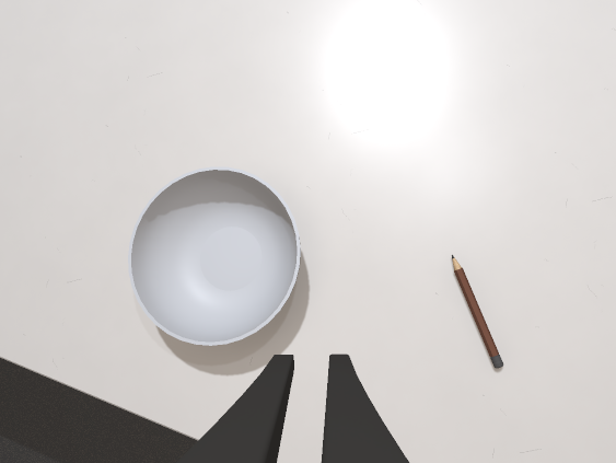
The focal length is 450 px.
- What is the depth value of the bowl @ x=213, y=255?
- 18.0 in
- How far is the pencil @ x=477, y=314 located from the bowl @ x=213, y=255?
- 10.2 in
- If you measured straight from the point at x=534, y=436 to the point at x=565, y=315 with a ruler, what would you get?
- 4.3 in
